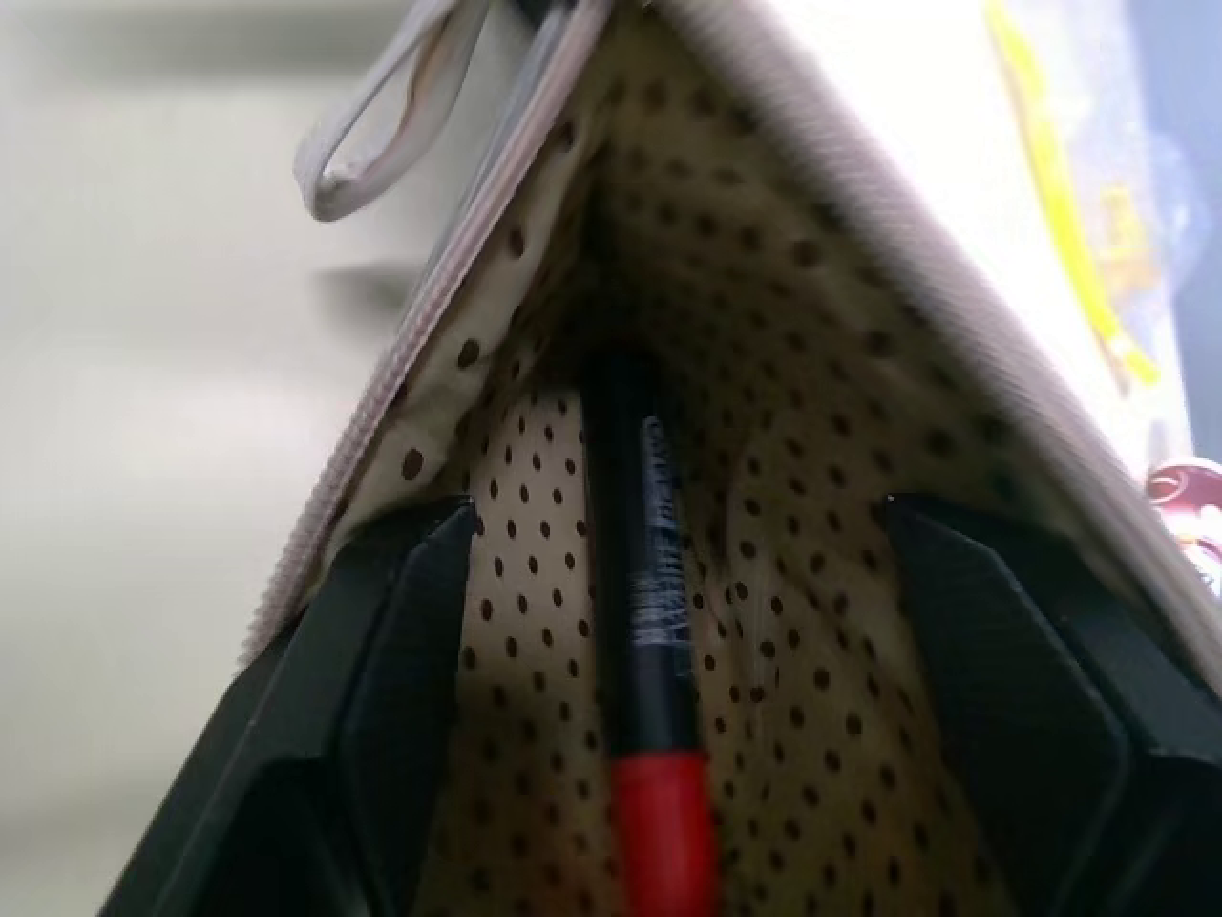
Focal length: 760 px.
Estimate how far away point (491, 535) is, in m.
0.13
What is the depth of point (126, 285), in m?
0.11
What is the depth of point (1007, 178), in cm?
36.8
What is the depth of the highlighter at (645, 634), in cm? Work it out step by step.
Real size ≈ 1.6 cm
Endpoints: (597, 640), (688, 630)
Size in pixels = √((688 − 597)² + (640 − 630)²) = 92 px
Depth = focal length × real size / size in pixels = 760 × 1.6 / 92 = 13.2 cm
